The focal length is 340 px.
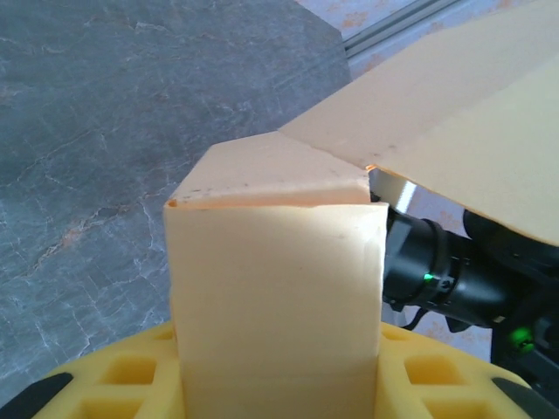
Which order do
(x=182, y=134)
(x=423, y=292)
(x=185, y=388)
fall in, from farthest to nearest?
(x=182, y=134)
(x=423, y=292)
(x=185, y=388)

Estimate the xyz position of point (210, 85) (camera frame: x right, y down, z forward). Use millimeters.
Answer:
(-71, -139, 379)

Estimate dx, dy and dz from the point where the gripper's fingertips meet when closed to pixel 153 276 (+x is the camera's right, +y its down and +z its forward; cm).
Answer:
(-10.2, 2.0, 19.1)

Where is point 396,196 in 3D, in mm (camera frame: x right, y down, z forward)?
(71, -8, 201)

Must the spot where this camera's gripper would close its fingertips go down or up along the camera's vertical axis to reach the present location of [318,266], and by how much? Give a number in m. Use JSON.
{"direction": "up", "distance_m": 0.025}

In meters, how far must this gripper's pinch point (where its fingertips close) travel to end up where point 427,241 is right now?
0.149

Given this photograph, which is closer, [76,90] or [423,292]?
[423,292]

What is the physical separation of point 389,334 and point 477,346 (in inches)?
26.75

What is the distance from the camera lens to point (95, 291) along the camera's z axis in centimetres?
24.8

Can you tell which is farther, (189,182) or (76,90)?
(76,90)

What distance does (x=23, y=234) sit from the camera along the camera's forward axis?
0.221 meters

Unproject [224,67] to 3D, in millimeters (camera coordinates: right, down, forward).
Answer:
(-60, -168, 402)

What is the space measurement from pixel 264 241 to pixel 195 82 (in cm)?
34.4

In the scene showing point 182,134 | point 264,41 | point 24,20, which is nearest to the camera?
point 24,20

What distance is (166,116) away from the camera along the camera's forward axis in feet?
1.069

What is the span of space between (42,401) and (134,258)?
23.3cm

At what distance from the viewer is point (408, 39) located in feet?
2.221

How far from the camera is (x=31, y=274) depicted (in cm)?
22.0

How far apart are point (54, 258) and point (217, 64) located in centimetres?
27.1

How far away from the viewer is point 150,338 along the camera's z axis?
0.251 feet

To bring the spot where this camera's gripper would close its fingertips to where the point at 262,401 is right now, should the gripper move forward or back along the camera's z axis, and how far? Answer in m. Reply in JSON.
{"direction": "back", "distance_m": 0.027}

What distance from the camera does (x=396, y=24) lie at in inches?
26.36

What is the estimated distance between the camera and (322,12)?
24.61 inches

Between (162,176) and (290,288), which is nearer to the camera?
(290,288)

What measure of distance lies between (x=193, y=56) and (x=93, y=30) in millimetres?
105

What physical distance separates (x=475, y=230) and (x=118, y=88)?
0.967 ft

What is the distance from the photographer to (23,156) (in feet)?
0.751
